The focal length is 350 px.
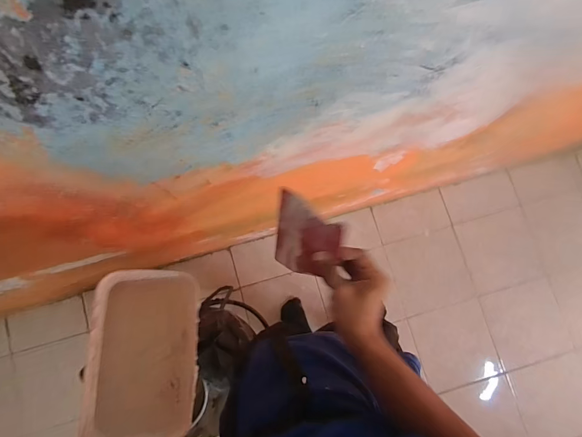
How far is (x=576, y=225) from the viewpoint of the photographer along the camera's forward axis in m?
1.365

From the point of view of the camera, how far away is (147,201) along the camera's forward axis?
54.6 centimetres

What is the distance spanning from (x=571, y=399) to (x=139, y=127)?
5.698 ft

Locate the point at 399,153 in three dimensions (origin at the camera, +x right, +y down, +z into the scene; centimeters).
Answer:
(22.1, -13.0, 69.0)

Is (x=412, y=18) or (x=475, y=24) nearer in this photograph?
(x=412, y=18)

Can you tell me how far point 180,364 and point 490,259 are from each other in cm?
131.8

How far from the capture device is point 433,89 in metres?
0.418

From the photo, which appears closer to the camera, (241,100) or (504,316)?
(241,100)

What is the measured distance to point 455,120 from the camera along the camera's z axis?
0.565 m

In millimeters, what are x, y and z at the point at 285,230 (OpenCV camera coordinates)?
(-6, 17, 474)

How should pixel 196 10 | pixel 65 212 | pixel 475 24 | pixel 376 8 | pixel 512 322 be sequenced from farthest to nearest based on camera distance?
pixel 512 322 → pixel 65 212 → pixel 475 24 → pixel 376 8 → pixel 196 10

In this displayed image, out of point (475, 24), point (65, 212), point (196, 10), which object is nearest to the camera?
point (196, 10)

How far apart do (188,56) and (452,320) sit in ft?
4.600

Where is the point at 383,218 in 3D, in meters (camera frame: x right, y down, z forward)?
(0.382, 0.000, 1.394)

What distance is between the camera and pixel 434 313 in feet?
4.401

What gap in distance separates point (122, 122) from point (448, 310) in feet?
4.479

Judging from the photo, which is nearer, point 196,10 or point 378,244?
point 196,10

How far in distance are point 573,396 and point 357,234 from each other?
103.9 centimetres

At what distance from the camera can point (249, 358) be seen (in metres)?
0.595

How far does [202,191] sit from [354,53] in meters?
0.352

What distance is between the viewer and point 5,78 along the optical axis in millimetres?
229

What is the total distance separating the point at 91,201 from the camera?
1.574 feet

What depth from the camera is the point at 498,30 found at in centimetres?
32.7
